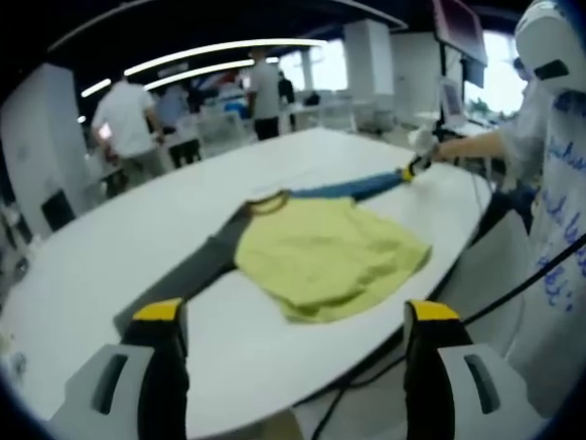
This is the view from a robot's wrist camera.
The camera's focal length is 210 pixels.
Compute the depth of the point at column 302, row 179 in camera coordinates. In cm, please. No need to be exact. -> 73 cm
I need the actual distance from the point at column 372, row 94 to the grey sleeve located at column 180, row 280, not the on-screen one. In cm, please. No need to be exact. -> 461 cm
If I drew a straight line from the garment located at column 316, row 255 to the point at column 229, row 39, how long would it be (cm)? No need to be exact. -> 567 cm
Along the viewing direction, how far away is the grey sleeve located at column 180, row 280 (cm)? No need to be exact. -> 39 cm
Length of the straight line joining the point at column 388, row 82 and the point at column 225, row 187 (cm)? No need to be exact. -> 457 cm
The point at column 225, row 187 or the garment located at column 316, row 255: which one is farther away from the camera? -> the point at column 225, row 187
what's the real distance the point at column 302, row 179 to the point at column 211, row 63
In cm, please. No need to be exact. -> 600 cm
